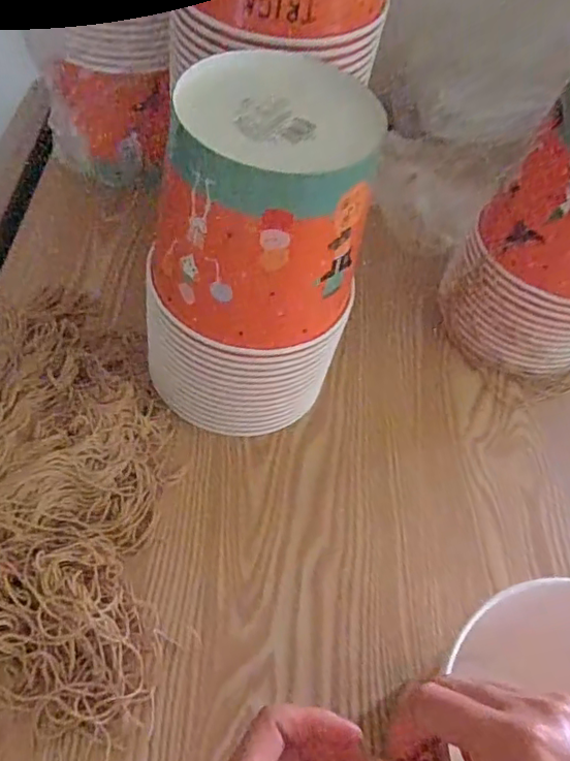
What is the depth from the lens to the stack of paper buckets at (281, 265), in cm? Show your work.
Edges: (288, 51), (231, 435)
True span across the line of sight: about 29.4 cm
Apparent span = sqrt((288 - 231)^2 + (435 - 51)^2) = 388 px
Focal length: about 590 px
Depth = focal length * true span / apparent span = 590 * 29.4 / 388 = 44.7 cm
